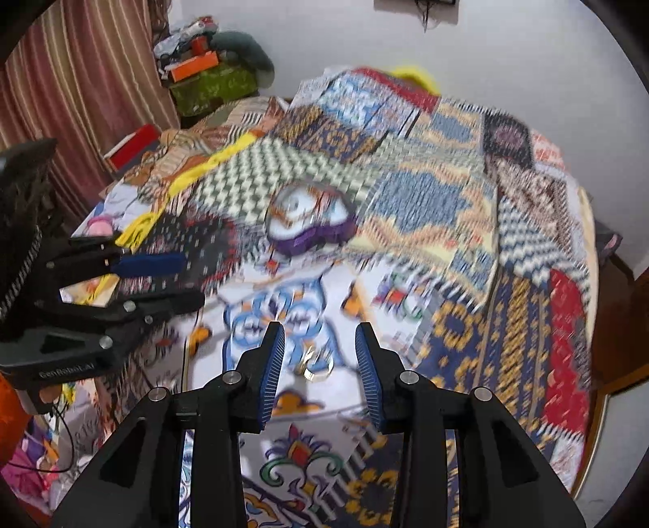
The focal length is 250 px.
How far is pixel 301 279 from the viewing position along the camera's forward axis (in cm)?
22.4

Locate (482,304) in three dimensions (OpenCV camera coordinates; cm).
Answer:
(16.3, 3.5, 20.5)

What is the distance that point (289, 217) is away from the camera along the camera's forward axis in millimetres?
281

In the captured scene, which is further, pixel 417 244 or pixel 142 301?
pixel 417 244

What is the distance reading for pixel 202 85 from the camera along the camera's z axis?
1068 mm

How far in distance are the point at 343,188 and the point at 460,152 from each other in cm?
29.6

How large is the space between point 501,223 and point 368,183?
0.643ft

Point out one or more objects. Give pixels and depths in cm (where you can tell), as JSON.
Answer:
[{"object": "small metal ring", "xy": [319, 372]}, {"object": "patchwork bedspread", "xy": [467, 211], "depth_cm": 25.2}]

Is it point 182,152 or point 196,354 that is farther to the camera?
point 182,152

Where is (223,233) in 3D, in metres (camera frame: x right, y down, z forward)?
(-0.118, -0.044, 0.299)

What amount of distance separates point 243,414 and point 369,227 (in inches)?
9.98

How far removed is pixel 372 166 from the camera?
388mm

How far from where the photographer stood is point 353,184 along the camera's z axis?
1.048ft

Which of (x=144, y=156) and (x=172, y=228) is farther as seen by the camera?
(x=144, y=156)

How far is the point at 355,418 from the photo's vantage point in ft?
0.46

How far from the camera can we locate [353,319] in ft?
0.62

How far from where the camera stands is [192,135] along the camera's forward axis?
81.8cm

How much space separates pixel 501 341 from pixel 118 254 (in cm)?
32.4
